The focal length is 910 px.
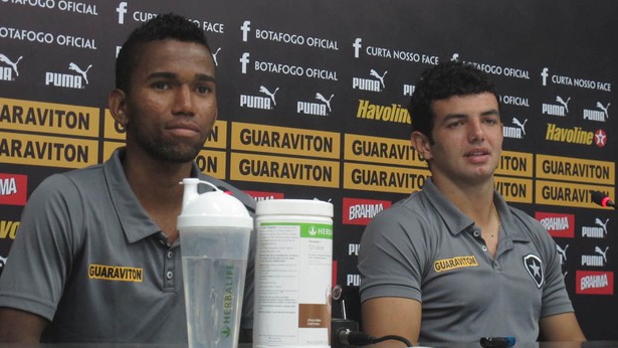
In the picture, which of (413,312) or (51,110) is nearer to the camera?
(413,312)

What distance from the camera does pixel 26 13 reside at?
2554 mm

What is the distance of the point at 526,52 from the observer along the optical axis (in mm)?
3502

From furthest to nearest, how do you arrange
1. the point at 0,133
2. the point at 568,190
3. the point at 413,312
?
1. the point at 568,190
2. the point at 0,133
3. the point at 413,312

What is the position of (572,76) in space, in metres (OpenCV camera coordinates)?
(1.04, -0.38, 3.58)

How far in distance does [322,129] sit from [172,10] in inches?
24.7

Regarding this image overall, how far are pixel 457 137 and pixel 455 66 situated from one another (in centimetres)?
18

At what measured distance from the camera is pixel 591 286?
3.50 metres

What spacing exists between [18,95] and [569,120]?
2093mm

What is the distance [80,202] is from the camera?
5.15 feet

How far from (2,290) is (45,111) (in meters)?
1.14

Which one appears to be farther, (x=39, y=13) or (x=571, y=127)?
(x=571, y=127)

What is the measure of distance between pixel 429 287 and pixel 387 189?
1102 millimetres

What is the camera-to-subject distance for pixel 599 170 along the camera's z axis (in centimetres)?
360

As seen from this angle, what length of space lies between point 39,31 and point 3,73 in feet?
0.54

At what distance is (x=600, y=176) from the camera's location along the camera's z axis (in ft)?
11.8

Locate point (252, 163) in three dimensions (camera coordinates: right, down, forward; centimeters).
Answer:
(-18, -3, 287)

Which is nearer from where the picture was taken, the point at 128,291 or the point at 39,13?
the point at 128,291

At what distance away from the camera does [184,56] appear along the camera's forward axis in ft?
5.45

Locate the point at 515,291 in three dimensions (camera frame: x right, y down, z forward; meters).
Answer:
(0.47, 0.27, 2.06)

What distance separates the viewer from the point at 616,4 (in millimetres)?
3725

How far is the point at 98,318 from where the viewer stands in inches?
61.4

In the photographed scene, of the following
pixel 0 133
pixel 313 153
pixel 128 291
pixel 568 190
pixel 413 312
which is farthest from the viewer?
pixel 568 190
